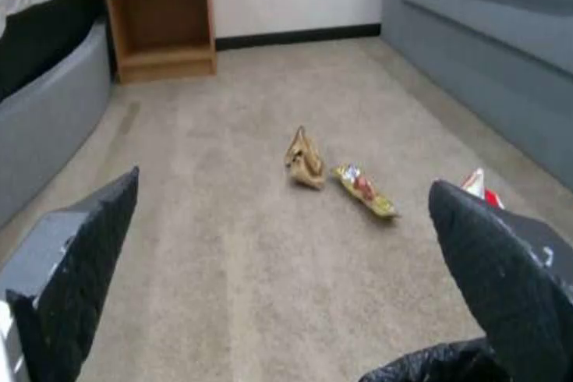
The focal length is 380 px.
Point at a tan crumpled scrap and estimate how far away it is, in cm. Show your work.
Location: (304, 159)
Endpoints: (291, 141), (317, 188)
Size in pixels = √((317 − 291)² + (188 − 141)²) = 54 px
Real size ≈ 13.2 cm
Distance = focal length × real size / size in pixels = 380 × 13.2 / 54 = 92.9 cm
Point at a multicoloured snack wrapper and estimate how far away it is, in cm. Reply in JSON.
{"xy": [366, 191], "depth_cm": 86.2}
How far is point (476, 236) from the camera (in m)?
0.108
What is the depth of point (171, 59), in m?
1.580
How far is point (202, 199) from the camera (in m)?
0.907
